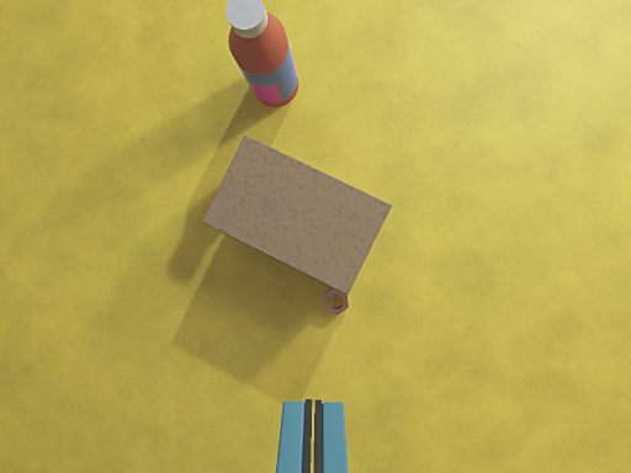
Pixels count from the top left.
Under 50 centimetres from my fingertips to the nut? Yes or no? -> Yes
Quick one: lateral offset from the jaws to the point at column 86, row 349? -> 26 centimetres to the left
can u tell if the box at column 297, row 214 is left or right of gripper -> Left
